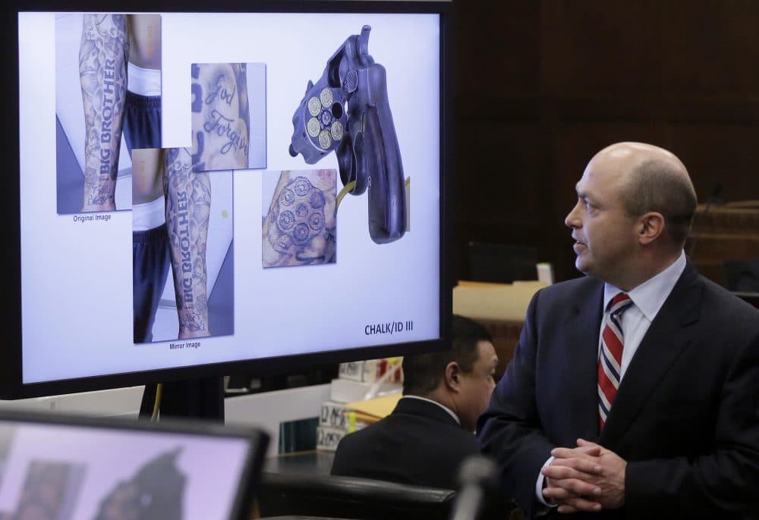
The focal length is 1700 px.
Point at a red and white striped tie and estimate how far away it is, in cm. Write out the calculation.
Location: (610, 356)
Edges: (601, 427), (619, 292)
Size in the image = sqrt((619 - 601)^2 + (427 - 292)^2) = 136 px
Actual size: about 32.4 cm
Distance from the camera = focal length * actual size / size in the image = 1700 * 32.4 / 136 = 405.0 cm
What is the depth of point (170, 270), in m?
2.983
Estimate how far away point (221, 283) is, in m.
3.038
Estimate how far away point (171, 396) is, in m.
3.196
